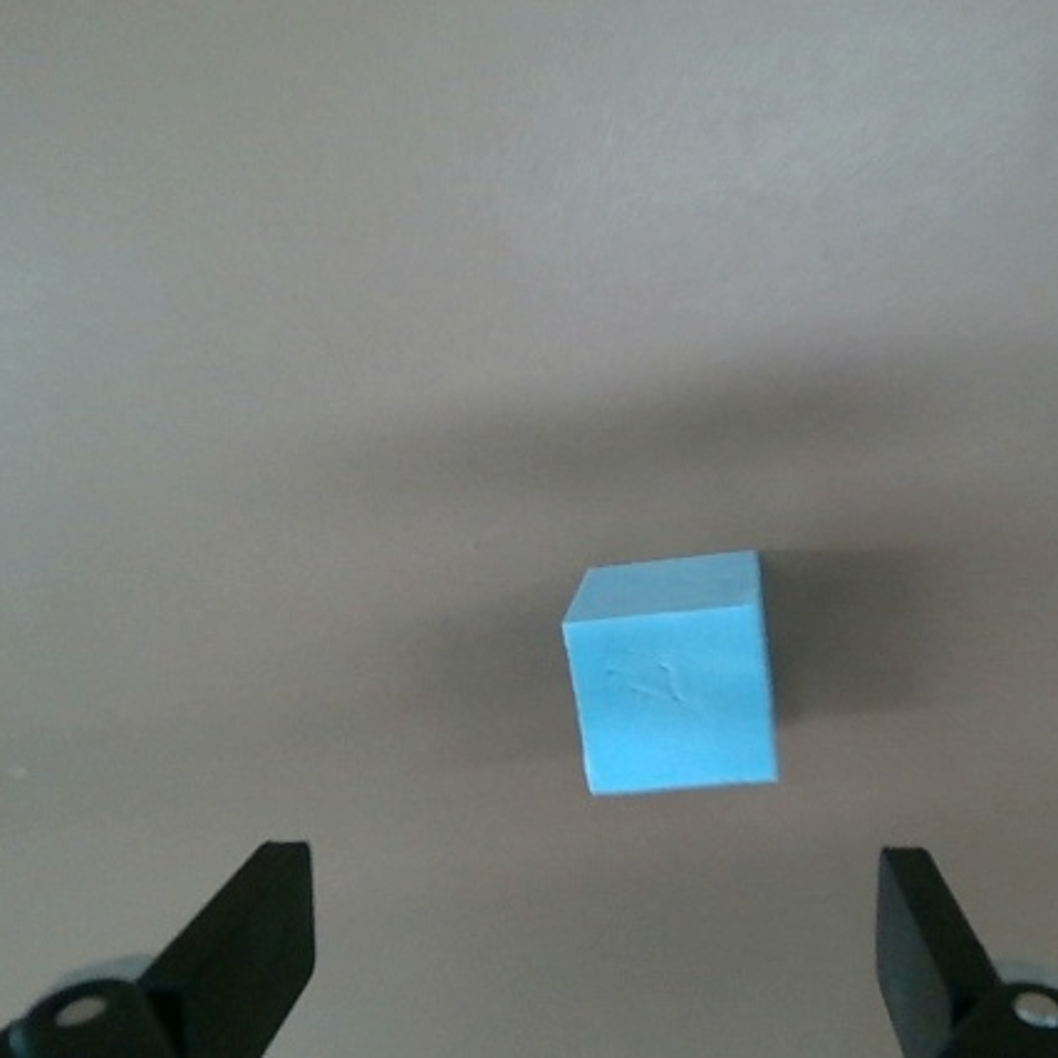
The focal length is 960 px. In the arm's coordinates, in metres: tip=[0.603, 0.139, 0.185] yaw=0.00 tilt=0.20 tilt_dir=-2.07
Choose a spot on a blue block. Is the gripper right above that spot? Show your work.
Blue block: pixel (675, 675)
Spot straight below the gripper: (682, 532)
Offset right in the image ≈ 0.001 m
Offset up in the image ≈ -0.028 m
Image right, in the arm's axes = (cos(yaw), sin(yaw)) = (cos(0.00), sin(0.00)) = (1.000, 0.000)
Image up, in the arm's axes = (-sin(yaw), cos(yaw)) = (0.000, 1.000)
Move = offset right × image right + offset up × image up = 0.001 × (1.000, 0.000) + (-0.028) × (0.000, 1.000) = (0.001, -0.028) m
Goal = tip + move = (0.603, 0.139) + (0.001, -0.028) = (0.604, 0.111) m
Distance to move = √(0.001² + (-0.028)²) = 0.028 m
Lined up (within 0.02 m)? 0.028 ≥ 0.02, so no
